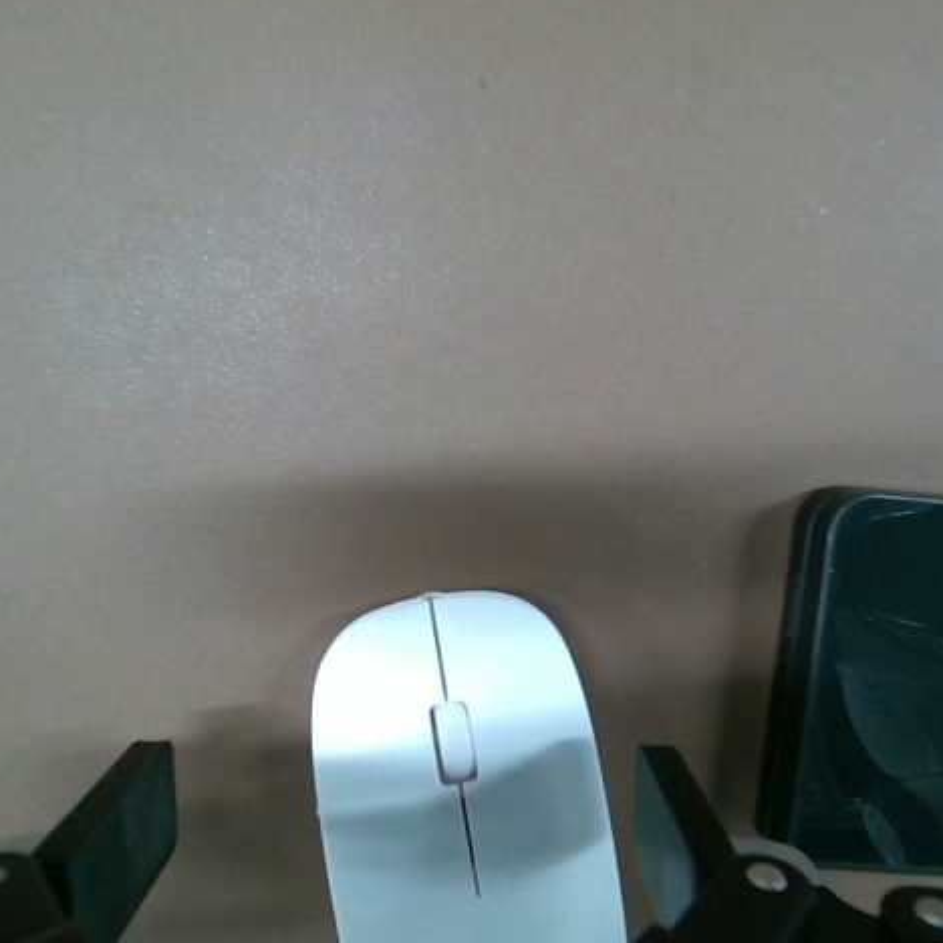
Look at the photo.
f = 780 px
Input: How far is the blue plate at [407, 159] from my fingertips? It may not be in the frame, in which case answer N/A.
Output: N/A
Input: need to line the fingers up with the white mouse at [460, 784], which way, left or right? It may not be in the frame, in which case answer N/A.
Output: right
